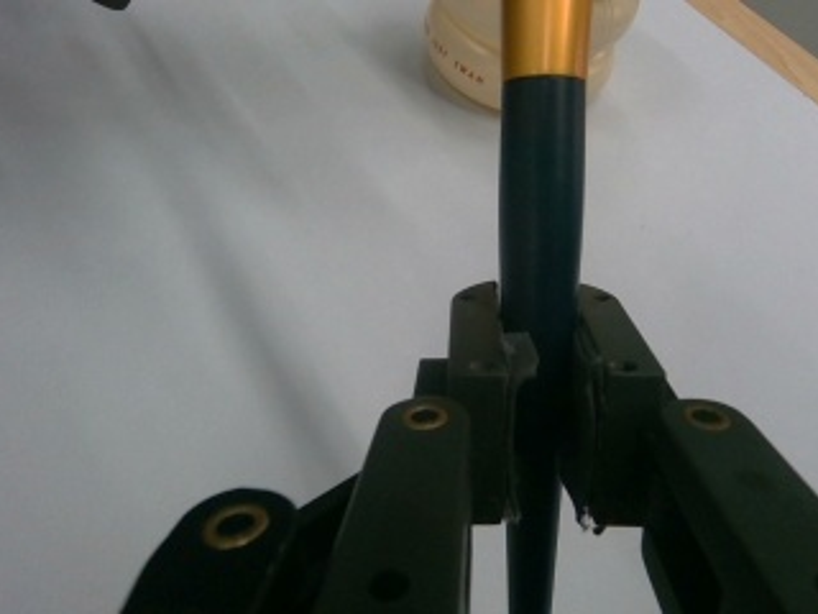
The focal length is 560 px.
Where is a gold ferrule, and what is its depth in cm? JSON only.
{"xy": [535, 44], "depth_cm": 7.7}
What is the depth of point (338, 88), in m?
0.28
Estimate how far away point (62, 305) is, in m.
0.19
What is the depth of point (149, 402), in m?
0.18
